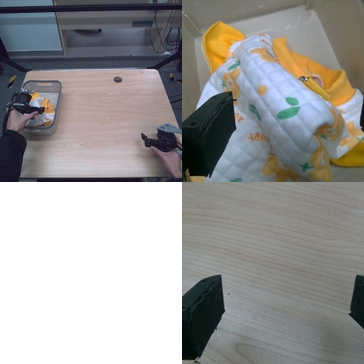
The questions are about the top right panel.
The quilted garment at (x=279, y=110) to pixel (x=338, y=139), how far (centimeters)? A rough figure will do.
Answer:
5 centimeters
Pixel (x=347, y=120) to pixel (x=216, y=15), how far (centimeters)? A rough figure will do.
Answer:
20 centimeters
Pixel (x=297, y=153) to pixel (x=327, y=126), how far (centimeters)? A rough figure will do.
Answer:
2 centimeters
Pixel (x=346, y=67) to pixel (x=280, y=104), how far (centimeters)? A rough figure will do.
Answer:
13 centimeters
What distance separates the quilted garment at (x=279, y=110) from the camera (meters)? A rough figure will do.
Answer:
0.10 meters
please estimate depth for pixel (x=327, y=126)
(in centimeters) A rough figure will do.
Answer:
9 centimeters
